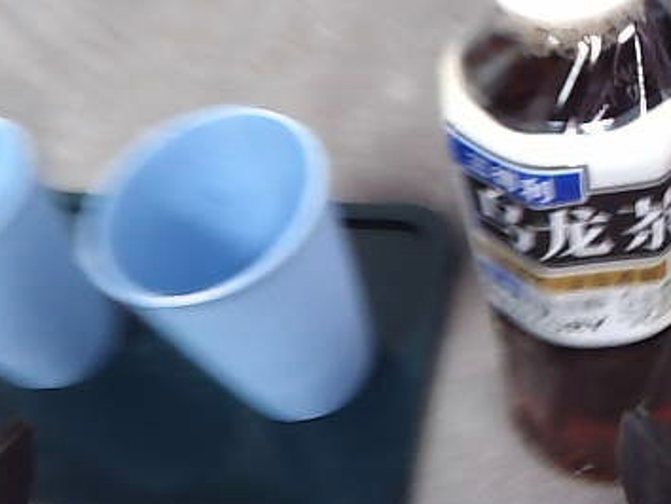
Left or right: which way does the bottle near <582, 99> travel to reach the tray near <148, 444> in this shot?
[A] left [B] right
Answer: [A]
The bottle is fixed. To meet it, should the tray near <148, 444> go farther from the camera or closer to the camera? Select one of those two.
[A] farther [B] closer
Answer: [B]
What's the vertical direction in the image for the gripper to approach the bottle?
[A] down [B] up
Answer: [B]
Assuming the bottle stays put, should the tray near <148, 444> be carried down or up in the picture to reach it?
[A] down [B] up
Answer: [B]
